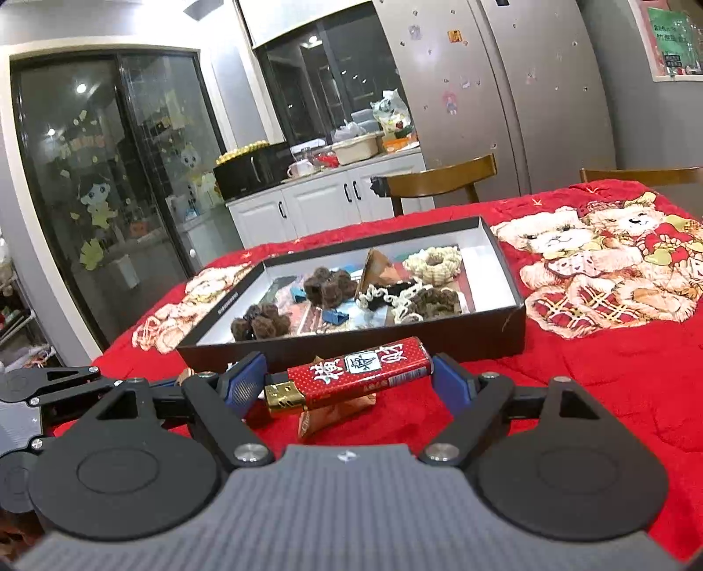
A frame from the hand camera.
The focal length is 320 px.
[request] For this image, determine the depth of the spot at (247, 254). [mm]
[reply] It's 691 mm away.
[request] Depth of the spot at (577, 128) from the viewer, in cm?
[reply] Somewhere near 101.4 cm.
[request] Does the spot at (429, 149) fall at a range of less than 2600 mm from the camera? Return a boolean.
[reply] true
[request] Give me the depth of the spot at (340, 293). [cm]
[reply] About 34.8 cm.
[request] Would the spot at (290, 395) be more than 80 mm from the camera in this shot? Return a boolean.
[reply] true
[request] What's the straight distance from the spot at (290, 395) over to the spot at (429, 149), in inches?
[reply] Looks like 52.9 in.
